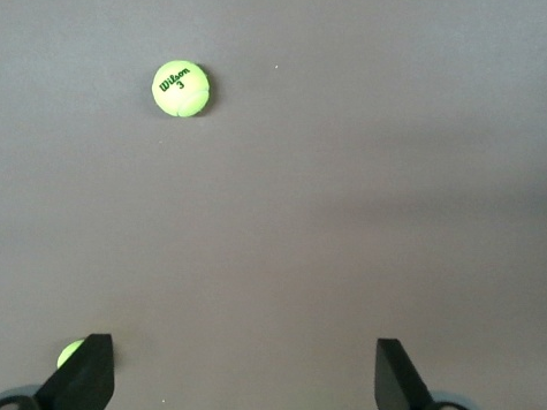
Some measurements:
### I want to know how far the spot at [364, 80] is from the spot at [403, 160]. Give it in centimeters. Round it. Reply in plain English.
It's about 12 centimetres.

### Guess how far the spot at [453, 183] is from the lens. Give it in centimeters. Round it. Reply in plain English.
I'd say 61 centimetres.

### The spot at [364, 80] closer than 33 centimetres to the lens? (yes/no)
No

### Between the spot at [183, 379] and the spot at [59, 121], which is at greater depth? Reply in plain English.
The spot at [183, 379] is the more distant one.

